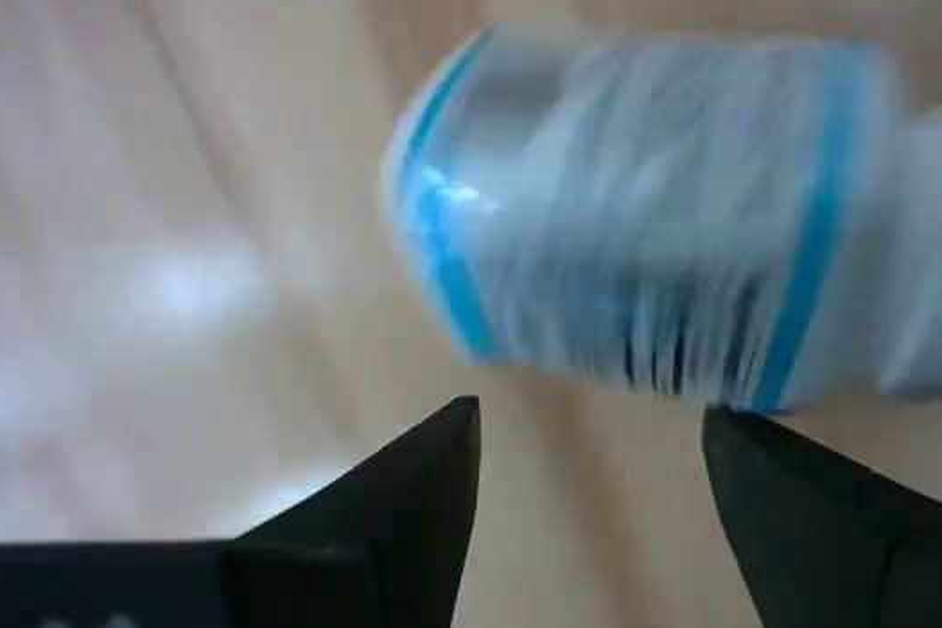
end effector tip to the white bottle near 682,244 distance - 4.5 cm
